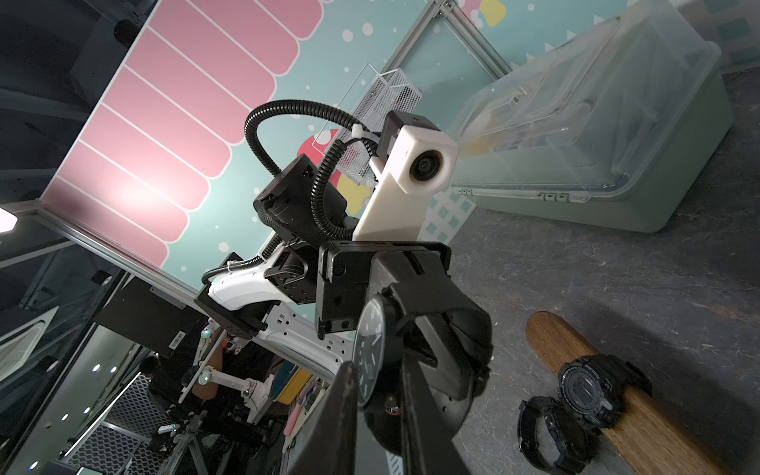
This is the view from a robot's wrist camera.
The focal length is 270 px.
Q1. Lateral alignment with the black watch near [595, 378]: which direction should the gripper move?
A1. right

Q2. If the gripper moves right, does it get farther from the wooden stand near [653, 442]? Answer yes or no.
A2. No

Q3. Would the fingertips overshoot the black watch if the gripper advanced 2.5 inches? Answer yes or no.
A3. No

